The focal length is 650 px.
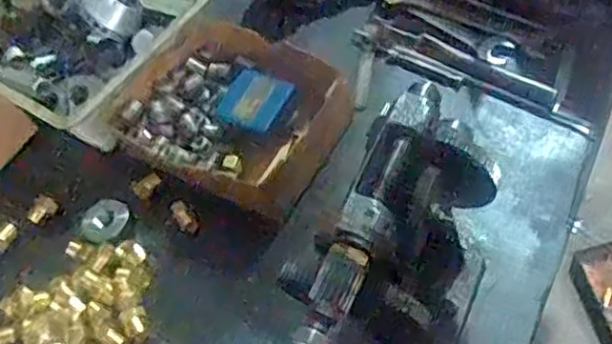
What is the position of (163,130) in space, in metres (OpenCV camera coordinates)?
(-0.117, -0.035, 0.571)

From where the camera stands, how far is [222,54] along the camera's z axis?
592 mm

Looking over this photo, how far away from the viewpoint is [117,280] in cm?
51.0

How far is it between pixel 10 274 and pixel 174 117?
0.572 feet

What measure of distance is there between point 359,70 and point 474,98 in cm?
11.4

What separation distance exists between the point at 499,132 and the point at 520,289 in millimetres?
140

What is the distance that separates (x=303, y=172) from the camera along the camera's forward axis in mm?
530

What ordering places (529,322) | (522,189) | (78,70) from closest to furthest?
1. (529,322)
2. (522,189)
3. (78,70)

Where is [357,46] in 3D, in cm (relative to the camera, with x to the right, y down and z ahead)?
(5.0, -11.9, 61.6)

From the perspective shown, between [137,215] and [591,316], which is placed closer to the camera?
[137,215]

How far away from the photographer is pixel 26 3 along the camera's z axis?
0.660m

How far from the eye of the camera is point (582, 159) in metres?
0.513

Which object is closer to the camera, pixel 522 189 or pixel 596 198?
pixel 522 189

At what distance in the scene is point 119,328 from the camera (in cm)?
49.1

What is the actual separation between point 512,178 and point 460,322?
0.128 m

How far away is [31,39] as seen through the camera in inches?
26.10

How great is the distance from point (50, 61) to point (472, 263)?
44.3cm

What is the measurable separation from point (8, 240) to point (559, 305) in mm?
800

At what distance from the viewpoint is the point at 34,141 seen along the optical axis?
580mm

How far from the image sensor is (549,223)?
0.485m

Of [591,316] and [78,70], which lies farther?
[591,316]

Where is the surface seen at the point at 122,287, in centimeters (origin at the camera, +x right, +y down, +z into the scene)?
(-13.2, 8.5, 50.6)

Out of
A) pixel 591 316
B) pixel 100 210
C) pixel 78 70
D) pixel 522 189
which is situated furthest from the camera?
pixel 591 316
